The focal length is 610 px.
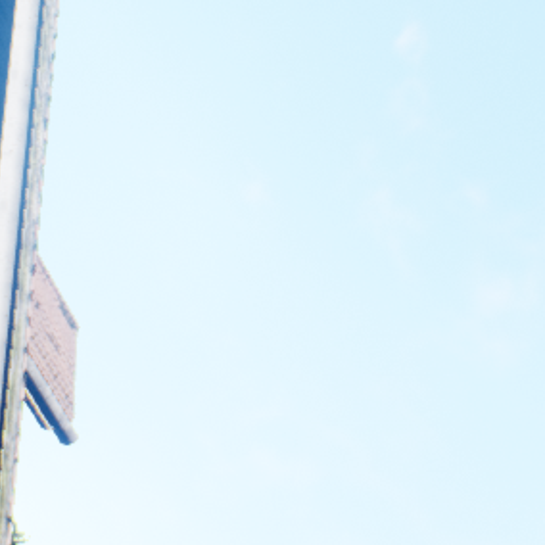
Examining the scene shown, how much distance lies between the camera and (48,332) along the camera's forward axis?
713 cm

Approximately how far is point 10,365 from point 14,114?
1890 mm

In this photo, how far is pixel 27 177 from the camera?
4.43 meters

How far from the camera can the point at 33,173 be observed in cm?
446

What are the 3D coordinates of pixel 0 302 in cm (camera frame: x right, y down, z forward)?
(-205, 21, 435)

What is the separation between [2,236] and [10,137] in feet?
2.52

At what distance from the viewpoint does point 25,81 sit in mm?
4469

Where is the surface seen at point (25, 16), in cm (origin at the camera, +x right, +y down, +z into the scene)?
(-200, -205, 445)

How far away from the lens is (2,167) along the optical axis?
433cm

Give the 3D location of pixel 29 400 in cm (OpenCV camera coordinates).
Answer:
(-264, 131, 640)

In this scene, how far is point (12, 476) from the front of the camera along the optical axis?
438cm

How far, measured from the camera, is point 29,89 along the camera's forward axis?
4.50m

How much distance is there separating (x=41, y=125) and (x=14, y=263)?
109 centimetres

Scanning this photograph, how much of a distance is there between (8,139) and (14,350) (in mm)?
1581

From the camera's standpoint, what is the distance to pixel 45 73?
178 inches

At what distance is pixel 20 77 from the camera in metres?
4.43
